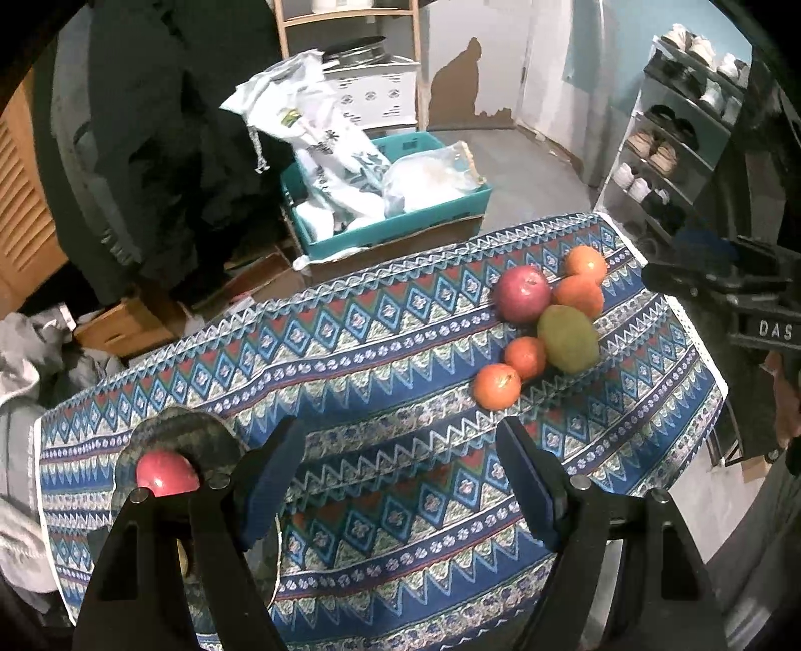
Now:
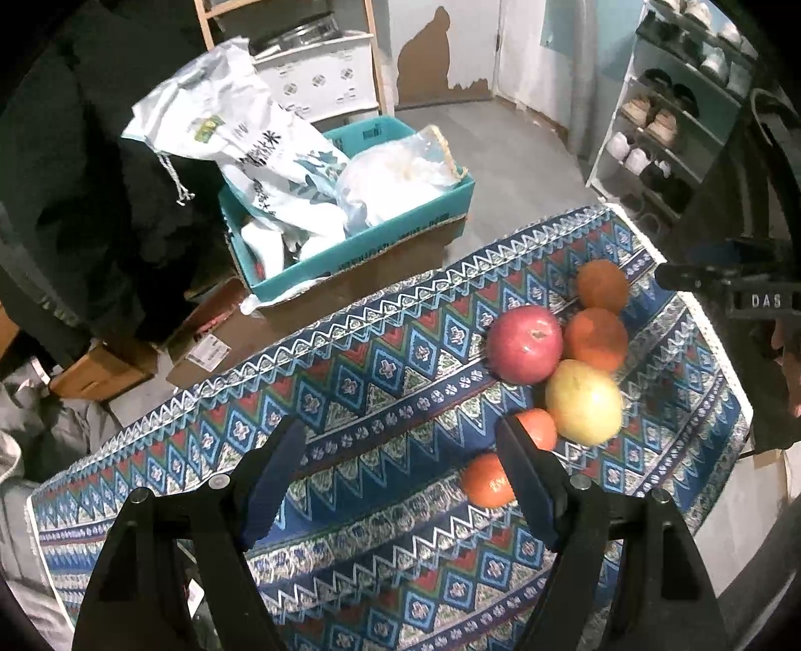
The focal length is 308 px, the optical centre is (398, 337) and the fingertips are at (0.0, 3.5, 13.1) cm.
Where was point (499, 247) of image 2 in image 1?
[506, 232]
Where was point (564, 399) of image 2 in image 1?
[552, 330]
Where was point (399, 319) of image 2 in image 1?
[430, 269]
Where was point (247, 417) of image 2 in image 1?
[303, 327]
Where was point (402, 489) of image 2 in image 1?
[424, 390]
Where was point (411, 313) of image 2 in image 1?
[439, 266]
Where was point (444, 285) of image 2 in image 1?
[464, 251]
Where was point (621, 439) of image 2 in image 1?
[601, 382]
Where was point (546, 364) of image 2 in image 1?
[538, 304]
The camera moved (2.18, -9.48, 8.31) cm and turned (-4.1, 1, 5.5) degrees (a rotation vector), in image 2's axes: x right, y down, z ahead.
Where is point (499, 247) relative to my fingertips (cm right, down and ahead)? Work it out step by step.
In image 1: (506, 232)
Lens distortion: too large to triangulate
Estimated depth ≈ 30.9 cm
Right of the camera ≈ 10.9 cm
Down from the camera ≈ -9.8 cm
From the fingertips = (right, down, depth) - fingertips = (10.9, -9.8, 30.9) - (0.0, 3.5, 13.1) = (10.9, -13.3, 17.8) cm
Between the fingers? no
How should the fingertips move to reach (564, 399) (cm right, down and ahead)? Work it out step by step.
In image 1: (552, 330)
Lens distortion: too large to triangulate
Estimated depth ≈ 21.4 cm
Right of the camera ≈ 13.1 cm
Down from the camera ≈ 4.9 cm
From the fingertips = (right, down, depth) - fingertips = (13.1, 4.9, 21.4) - (0.0, 3.5, 13.1) = (13.1, 1.4, 8.3) cm
Between the fingers? no
